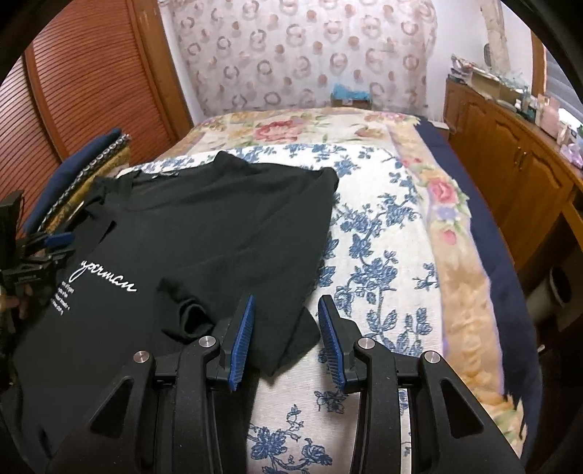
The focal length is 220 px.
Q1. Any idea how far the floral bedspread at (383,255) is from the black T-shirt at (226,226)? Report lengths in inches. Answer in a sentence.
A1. As the crow flies, the floral bedspread at (383,255) to the black T-shirt at (226,226) is 5.3in.

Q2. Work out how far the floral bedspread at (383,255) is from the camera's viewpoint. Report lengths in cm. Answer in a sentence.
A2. From where the picture was taken, the floral bedspread at (383,255) is about 15.8cm away.

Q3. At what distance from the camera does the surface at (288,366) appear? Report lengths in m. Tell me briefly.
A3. The surface at (288,366) appears at a camera distance of 0.119m.

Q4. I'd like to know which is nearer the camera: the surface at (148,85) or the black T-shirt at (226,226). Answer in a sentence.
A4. The surface at (148,85) and the black T-shirt at (226,226) differ in depth, and the closer of them is the black T-shirt at (226,226).

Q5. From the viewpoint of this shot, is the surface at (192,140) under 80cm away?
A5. no

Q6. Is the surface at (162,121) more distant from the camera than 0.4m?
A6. yes

